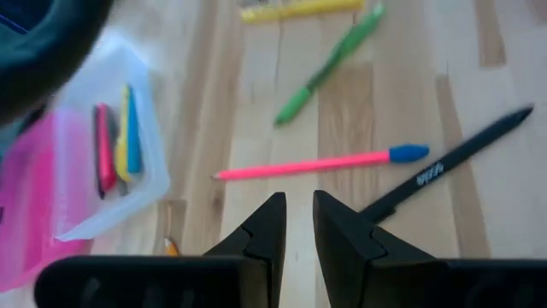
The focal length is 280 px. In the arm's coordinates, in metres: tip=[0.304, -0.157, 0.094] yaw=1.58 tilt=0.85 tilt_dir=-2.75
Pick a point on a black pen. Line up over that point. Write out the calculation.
Black pen: pixel (449, 165)
Spot straight below the gripper: (347, 238)
Error right in the image ≈ 0.071 m
Error up in the image ≈ 0.039 m
Image right, in the arm's axes = (cos(yaw), sin(yaw)) = (cos(1.58), sin(1.58)) = (-0.009, 1.000)
Image up, in the arm's axes = (-sin(yaw), cos(yaw)) = (-1.000, -0.009)
Move = error right · image right + error up · image up = 0.071 · (-0.009, 1.000) + 0.039 · (-1.000, -0.009) = (-0.040, 0.071) m
Target = tip + move = (0.304, -0.157) + (-0.040, 0.071) = (0.264, -0.086) m
Distance to move = √((-0.040)² + 0.071²) = 0.081 m
Lined up before moving (within 0.02 m)? 0.081 ≥ 0.02, so no
